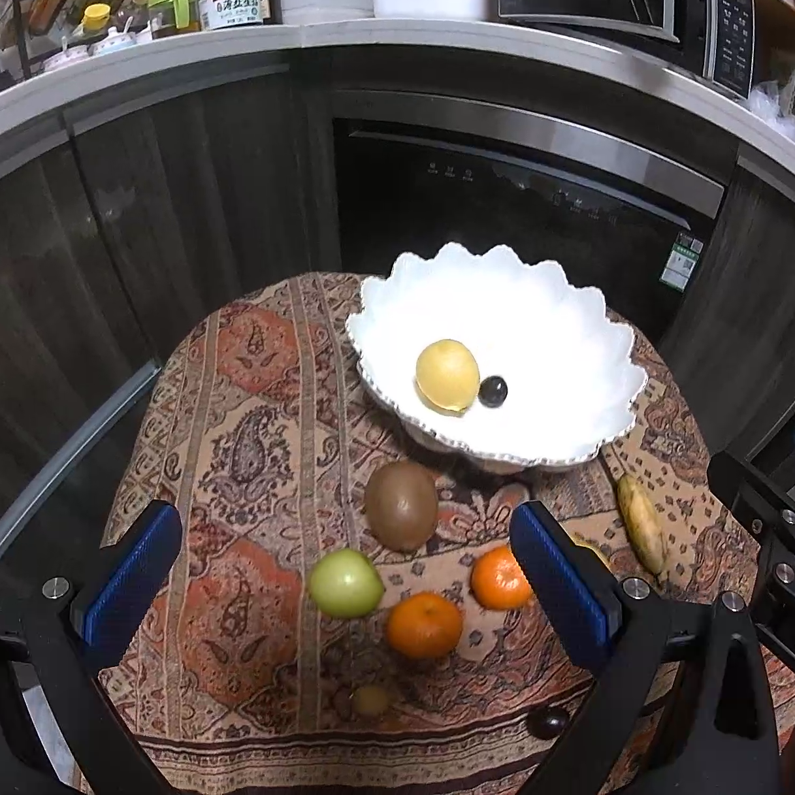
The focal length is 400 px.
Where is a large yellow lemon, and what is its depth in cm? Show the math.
Position in the image: (446, 368)
Opposite edges: (441, 410), (454, 340)
Apparent size = sqrt((454 - 441)^2 + (410 - 340)^2) = 71 px
Physical size ≈ 6.1 cm
Distance = focal length * physical size / apparent size = 400 * 6.1 / 71 = 34.4 cm
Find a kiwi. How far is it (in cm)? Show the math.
Position in the image: (399, 492)
Opposite edges: (401, 460), (401, 551)
Apparent size = 551 - 460 = 91 px
Physical size ≈ 6.3 cm
Distance = focal length * physical size / apparent size = 400 * 6.3 / 91 = 27.7 cm
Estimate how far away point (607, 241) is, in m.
0.450
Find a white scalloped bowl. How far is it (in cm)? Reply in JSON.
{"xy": [533, 330], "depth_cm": 41.0}
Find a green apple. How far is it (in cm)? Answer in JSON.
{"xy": [344, 584], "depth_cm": 22.9}
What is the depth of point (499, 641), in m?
0.226
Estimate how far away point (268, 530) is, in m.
0.293
